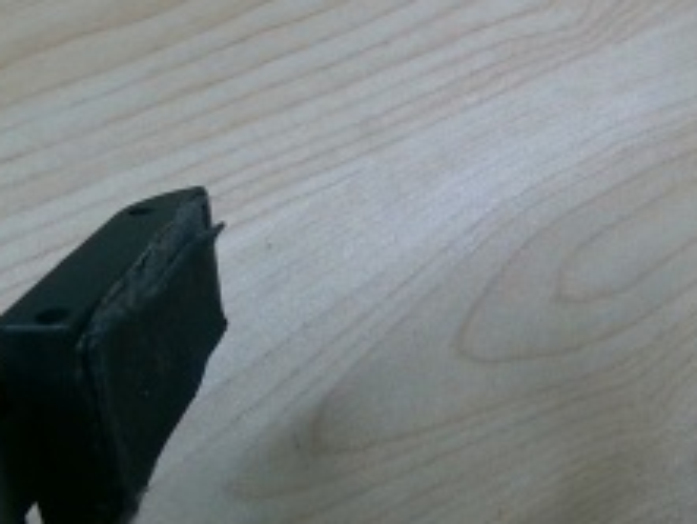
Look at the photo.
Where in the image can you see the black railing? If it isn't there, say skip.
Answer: skip
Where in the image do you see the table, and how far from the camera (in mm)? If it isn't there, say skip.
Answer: (414, 58), 156 mm
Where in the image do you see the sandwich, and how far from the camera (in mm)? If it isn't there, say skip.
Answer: skip
